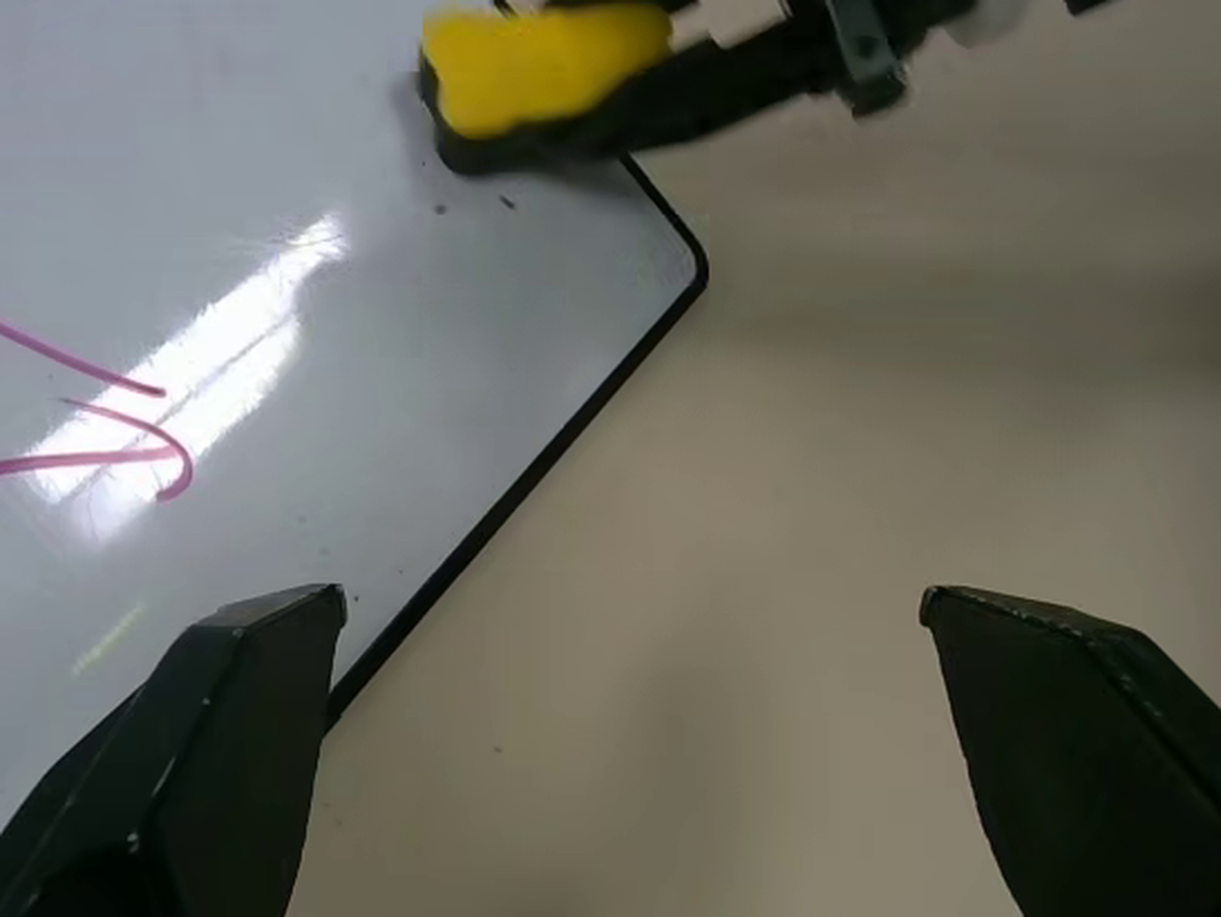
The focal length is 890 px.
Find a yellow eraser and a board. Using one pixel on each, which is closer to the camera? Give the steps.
Yellow eraser: at (549, 65), depth ≈ 21.9 cm
Board: at (200, 347), depth ≈ 18.2 cm
Compare the depths: 18.2 < 21.9
Closer to the camera: board
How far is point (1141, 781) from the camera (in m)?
0.067
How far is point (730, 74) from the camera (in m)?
0.217
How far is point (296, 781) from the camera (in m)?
0.085
